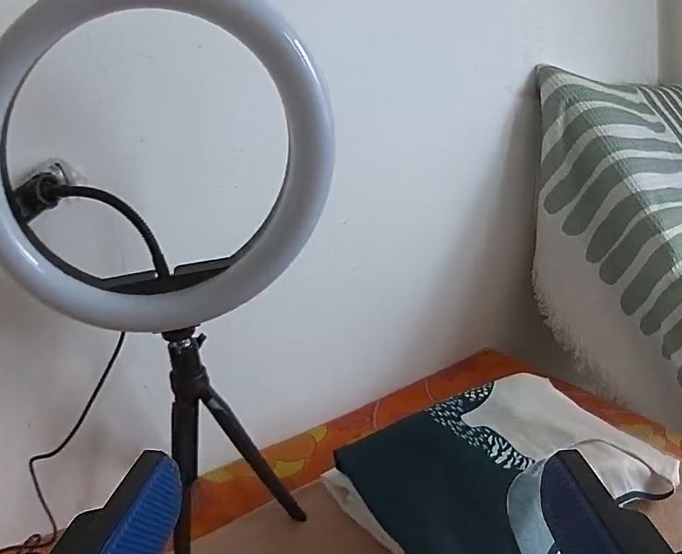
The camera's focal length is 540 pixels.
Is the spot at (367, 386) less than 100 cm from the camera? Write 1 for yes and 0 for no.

1

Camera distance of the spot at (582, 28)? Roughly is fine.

74 cm.

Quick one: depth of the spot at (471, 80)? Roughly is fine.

63 cm.

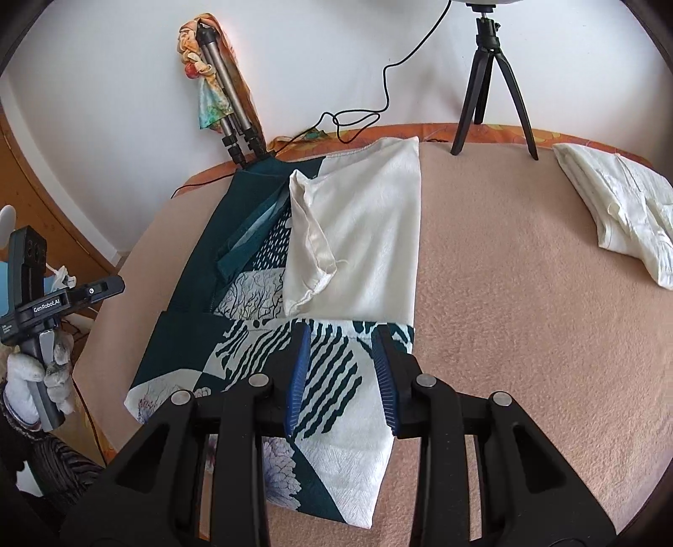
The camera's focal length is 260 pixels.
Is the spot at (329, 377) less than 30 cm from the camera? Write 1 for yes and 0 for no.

1

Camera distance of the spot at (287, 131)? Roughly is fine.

46 cm.

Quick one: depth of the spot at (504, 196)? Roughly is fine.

24 cm.

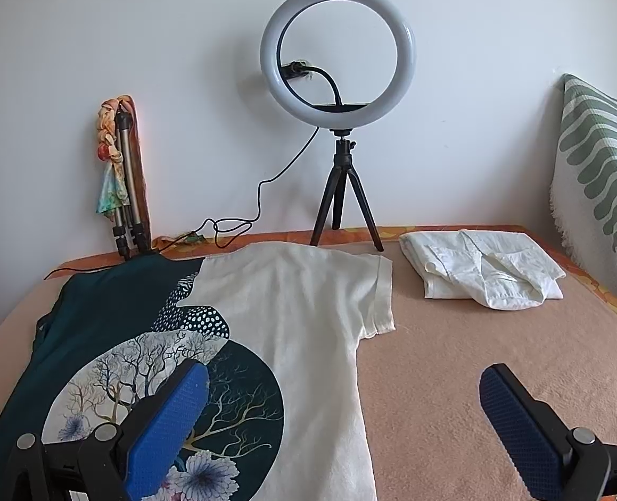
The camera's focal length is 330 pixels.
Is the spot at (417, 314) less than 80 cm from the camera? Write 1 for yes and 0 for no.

1

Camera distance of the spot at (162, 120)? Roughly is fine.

57 cm.

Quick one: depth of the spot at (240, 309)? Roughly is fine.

43 cm.

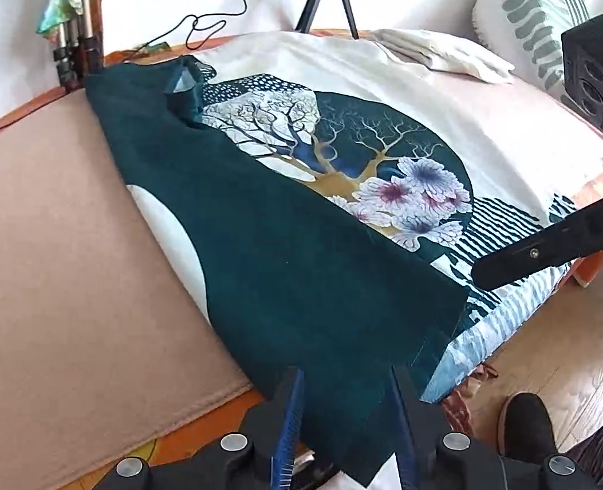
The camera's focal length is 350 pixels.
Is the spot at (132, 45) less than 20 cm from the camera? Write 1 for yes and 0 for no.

0

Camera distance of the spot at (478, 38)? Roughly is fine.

77 cm.

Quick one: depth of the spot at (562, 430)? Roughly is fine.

46 cm.

